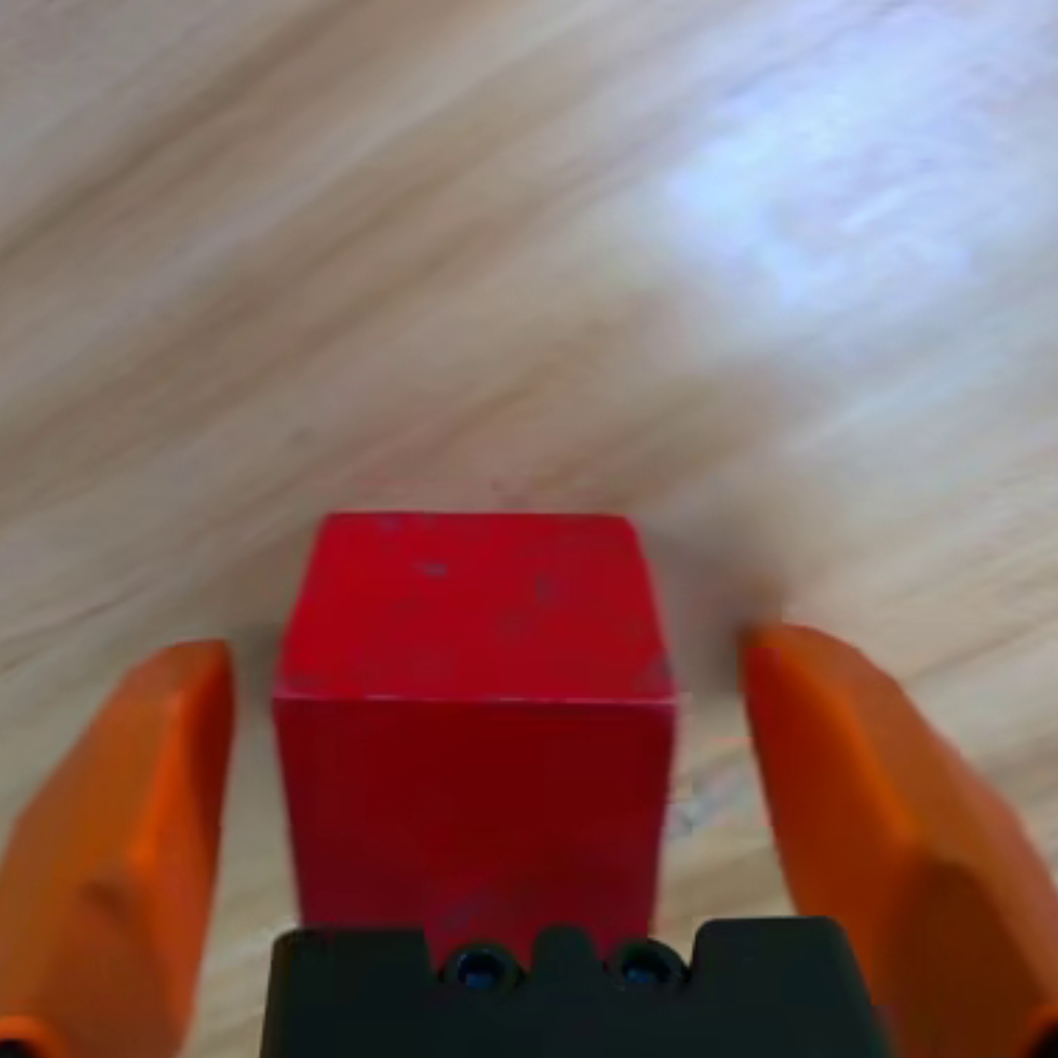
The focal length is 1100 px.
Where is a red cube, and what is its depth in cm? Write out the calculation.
Location: (473, 743)
Edges: (277, 736), (674, 736)
Size in pixels = 674 - 277 = 397 px
Actual size: about 4.0 cm
Distance = focal length * actual size / size in pixels = 1100 * 4.0 / 397 = 11.1 cm
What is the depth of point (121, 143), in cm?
11.8
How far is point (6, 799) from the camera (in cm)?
16.9
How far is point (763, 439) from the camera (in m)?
0.132
